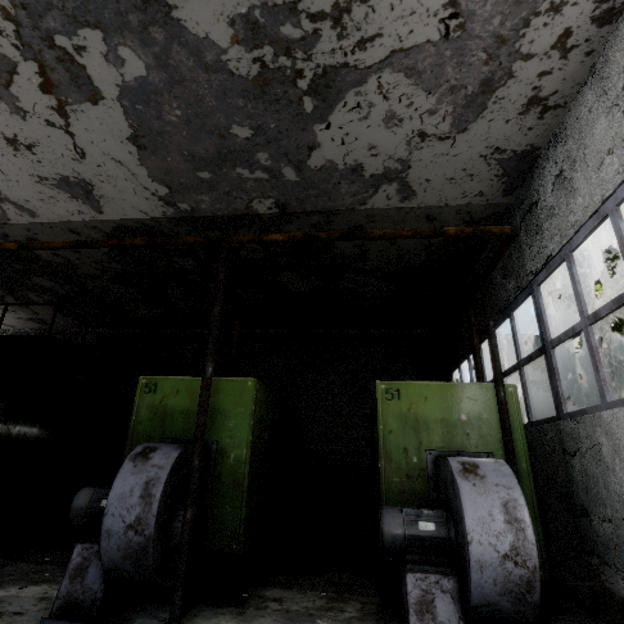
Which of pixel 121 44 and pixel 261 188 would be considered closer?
pixel 121 44

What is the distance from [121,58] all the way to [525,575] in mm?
7875

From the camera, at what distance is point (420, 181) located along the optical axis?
26.1 ft

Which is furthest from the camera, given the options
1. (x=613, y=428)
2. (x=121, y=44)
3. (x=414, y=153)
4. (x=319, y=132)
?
(x=414, y=153)

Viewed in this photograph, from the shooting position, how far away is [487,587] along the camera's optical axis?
4420 millimetres

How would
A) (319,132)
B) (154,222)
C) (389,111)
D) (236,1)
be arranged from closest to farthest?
1. (236,1)
2. (389,111)
3. (319,132)
4. (154,222)

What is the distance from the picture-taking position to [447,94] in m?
5.97

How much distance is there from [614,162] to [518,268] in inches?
136

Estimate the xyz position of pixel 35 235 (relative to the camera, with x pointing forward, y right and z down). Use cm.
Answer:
(1040, -734, -206)

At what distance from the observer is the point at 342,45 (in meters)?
5.23

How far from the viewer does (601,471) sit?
602cm

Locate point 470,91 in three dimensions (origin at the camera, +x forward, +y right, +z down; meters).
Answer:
(5.93, 2.35, -3.30)

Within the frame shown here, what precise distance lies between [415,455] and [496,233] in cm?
329

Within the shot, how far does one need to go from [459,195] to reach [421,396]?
4.35m

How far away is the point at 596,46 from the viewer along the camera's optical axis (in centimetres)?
524

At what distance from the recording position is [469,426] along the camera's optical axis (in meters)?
6.23

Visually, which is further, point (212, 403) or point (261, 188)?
point (261, 188)

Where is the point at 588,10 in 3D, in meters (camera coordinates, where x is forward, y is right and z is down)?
(4.79, 3.34, -3.66)

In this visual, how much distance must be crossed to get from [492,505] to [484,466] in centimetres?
52

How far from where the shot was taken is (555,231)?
685cm

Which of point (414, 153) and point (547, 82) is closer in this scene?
point (547, 82)

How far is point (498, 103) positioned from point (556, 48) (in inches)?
39.0

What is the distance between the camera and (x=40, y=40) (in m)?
5.16
